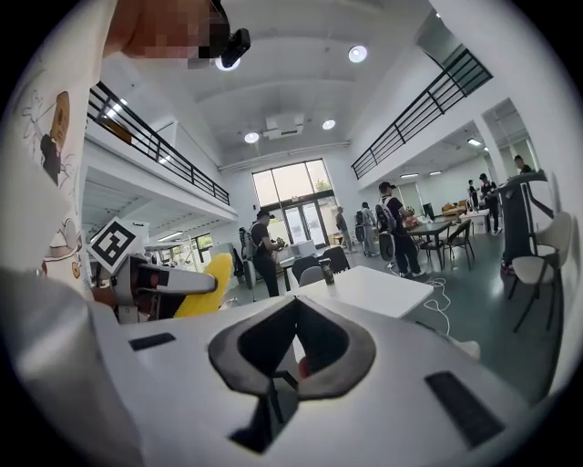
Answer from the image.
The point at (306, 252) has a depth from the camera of 2.408 metres.
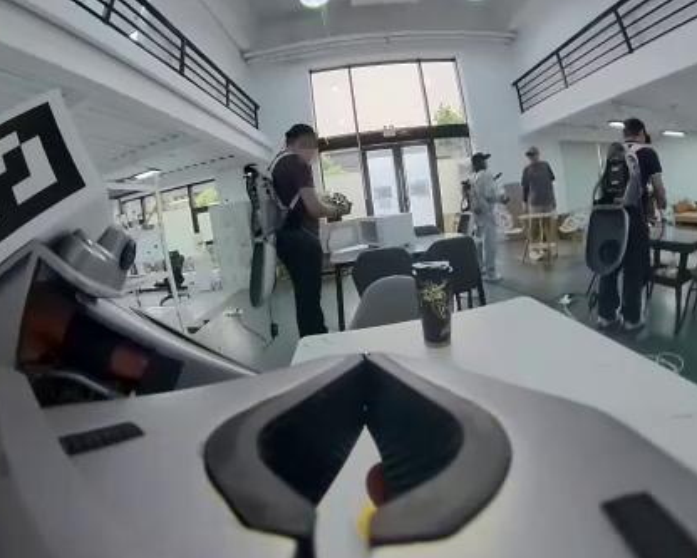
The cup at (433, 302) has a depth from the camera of 0.538 metres.
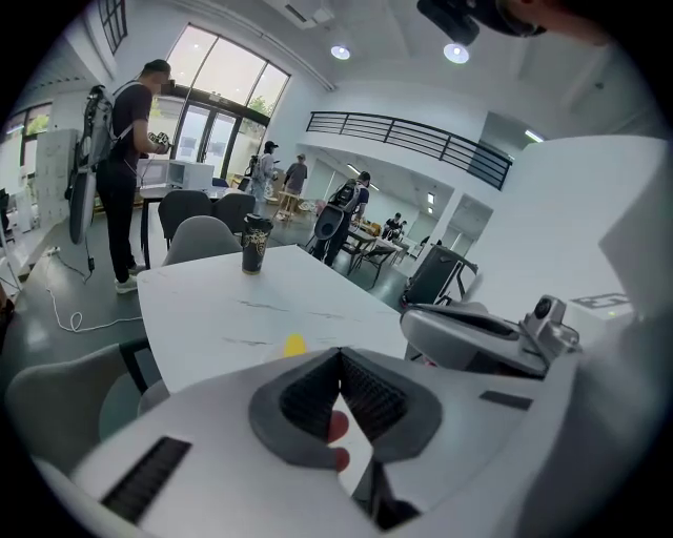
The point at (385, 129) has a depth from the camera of 3.319 metres.
